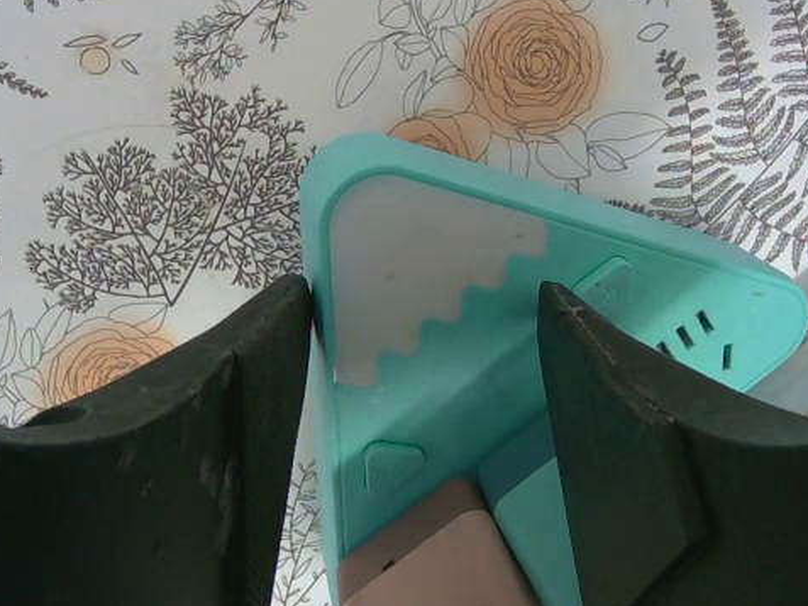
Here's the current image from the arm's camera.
Sideways direction to move the gripper toward the teal plug at [532, 471]?

right

Straight-line from the fingertips, is the pink plug at [448, 547] at most 0.074 meters away? True or false?

true

